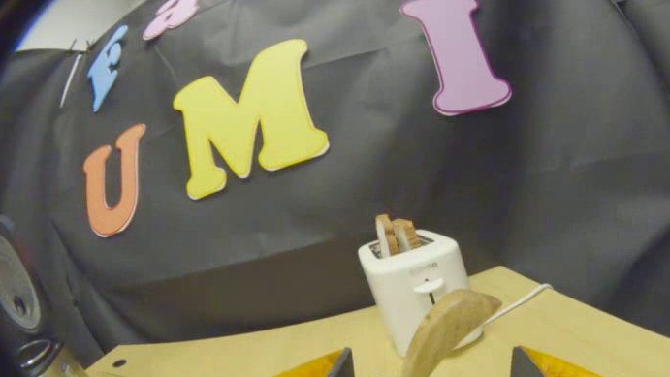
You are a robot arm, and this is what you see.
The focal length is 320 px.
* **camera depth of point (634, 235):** 43 cm
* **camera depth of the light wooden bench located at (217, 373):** 47 cm
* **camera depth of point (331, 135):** 61 cm
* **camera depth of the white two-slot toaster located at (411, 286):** 35 cm
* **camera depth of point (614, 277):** 44 cm
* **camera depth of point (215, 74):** 70 cm
